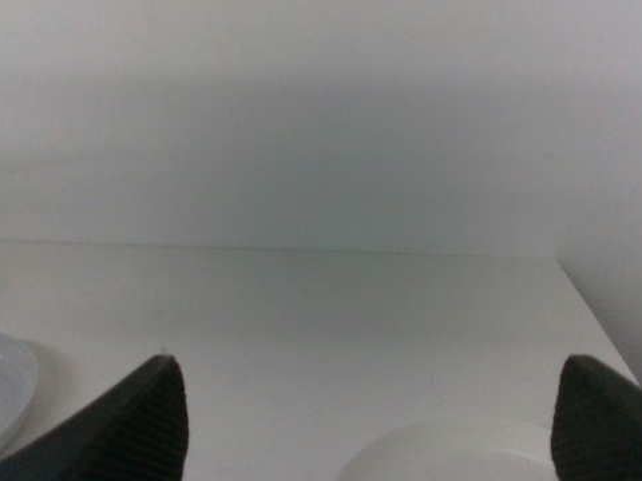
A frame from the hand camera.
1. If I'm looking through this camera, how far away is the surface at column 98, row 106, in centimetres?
62.8
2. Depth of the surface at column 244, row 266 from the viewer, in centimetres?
62.5
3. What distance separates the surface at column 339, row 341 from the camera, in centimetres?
49.9
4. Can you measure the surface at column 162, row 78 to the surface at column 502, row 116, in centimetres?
34.3
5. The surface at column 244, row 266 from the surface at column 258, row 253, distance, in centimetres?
3.4
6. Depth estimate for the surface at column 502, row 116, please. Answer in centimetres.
60.4
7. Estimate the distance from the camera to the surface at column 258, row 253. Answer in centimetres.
65.4
